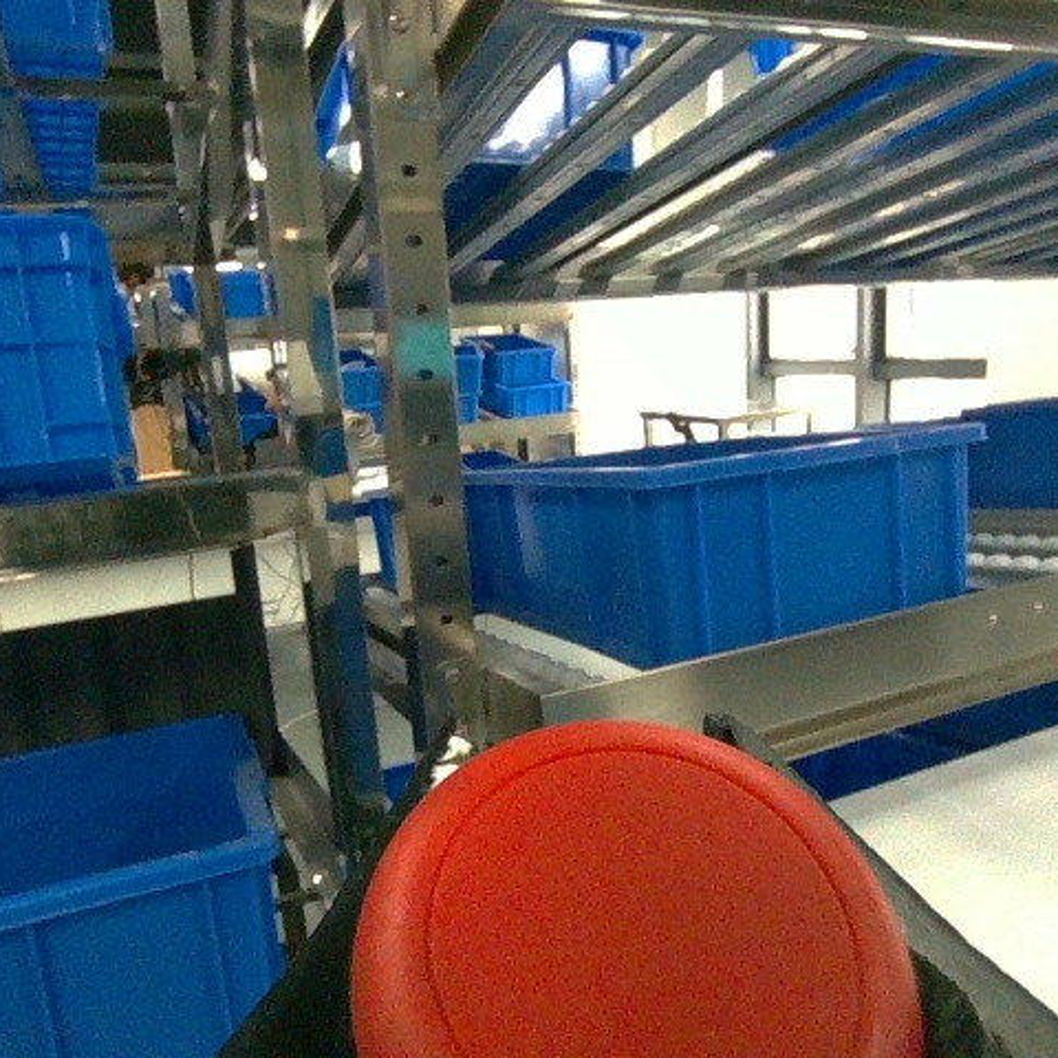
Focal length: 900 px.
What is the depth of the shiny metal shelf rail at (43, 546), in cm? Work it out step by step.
Actual span ≈ 4.0 cm
Edge pixels: (38, 504), (47, 570)
Span in pixels = √((47 − 38)² + (570 − 504)²) = 67 px
Depth = focal length × actual span / span in pixels = 900 × 4.0 / 67 = 53.7 cm
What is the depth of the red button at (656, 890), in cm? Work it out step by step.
Actual span ≈ 3.6 cm
Edge pixels: (371, 890), (880, 890)
Span in pixels = 880 − 371 = 509 px
Depth = focal length × actual span / span in pixels = 900 × 3.6 / 509 = 6.4 cm
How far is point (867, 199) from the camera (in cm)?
125.7
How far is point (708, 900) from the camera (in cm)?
6.2
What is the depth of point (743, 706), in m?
0.657
